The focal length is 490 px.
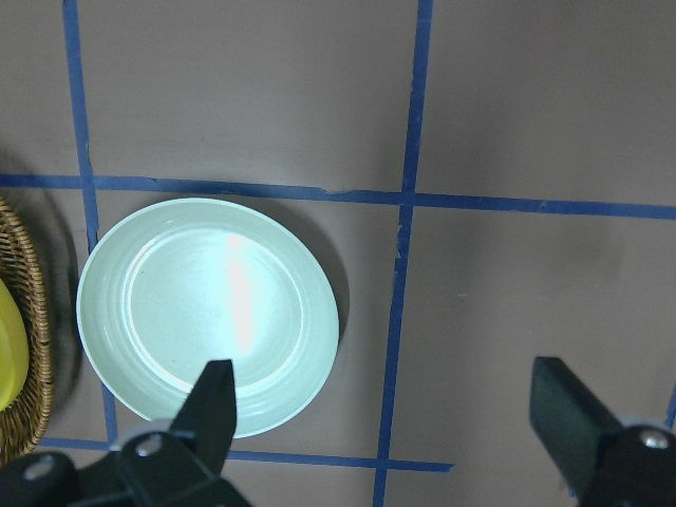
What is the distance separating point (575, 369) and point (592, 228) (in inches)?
4.65

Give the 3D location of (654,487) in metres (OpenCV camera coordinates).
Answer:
(0.054, 0.041, 0.085)

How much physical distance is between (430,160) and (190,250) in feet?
0.625

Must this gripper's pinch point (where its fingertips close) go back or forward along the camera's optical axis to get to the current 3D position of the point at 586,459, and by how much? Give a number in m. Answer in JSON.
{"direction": "back", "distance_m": 0.048}

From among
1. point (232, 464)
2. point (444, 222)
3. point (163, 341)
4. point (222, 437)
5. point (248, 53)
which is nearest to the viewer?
point (222, 437)

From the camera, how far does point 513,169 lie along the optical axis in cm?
35.6

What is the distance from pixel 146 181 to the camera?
0.365 metres

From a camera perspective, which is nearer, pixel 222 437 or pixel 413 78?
pixel 222 437

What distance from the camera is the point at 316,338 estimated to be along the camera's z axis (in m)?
0.382

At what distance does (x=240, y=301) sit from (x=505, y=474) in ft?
0.910

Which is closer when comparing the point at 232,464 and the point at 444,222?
the point at 444,222

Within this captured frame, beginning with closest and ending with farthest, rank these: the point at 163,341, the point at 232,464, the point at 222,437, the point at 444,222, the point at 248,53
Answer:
the point at 222,437
the point at 248,53
the point at 444,222
the point at 163,341
the point at 232,464

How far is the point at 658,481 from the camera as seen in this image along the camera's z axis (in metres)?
0.088

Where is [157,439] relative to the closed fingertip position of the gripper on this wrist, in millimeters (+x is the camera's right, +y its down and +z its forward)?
(-50, 0, -57)

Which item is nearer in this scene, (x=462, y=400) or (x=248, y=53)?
(x=248, y=53)

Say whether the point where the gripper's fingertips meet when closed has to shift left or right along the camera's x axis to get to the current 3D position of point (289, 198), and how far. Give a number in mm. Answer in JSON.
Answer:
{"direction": "left", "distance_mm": 53}

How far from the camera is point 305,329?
1.264 feet

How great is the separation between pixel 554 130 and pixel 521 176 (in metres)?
0.038

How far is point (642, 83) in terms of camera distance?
1.107ft

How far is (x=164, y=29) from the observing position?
1.098 ft

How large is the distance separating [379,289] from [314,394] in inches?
3.77

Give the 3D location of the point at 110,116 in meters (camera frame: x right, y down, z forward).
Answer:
(-0.169, -0.097, 0.352)

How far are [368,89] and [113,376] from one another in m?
0.295

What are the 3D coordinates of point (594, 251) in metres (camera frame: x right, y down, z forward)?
(0.187, 0.000, 0.372)

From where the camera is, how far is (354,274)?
1.254ft

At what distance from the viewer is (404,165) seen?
14.05 inches

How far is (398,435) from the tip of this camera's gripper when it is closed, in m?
0.293
